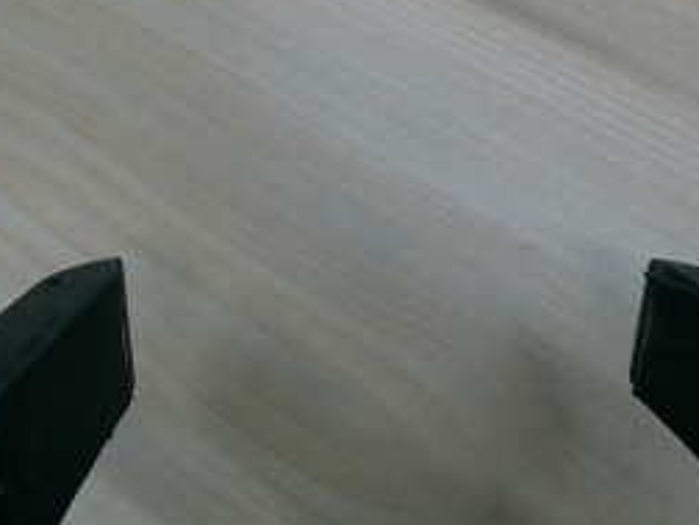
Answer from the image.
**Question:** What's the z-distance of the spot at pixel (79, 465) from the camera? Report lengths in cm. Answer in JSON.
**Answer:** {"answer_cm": 7.7}

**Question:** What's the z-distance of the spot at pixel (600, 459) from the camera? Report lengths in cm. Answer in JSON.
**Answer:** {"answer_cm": 11.6}

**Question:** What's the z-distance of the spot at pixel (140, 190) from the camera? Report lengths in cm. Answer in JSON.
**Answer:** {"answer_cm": 12.6}

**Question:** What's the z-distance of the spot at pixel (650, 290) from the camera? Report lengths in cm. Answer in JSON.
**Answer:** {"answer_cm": 9.0}

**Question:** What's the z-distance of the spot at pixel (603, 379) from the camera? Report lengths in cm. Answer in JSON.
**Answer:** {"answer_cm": 11.9}

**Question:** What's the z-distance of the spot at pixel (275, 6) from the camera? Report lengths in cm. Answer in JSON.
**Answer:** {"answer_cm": 13.6}

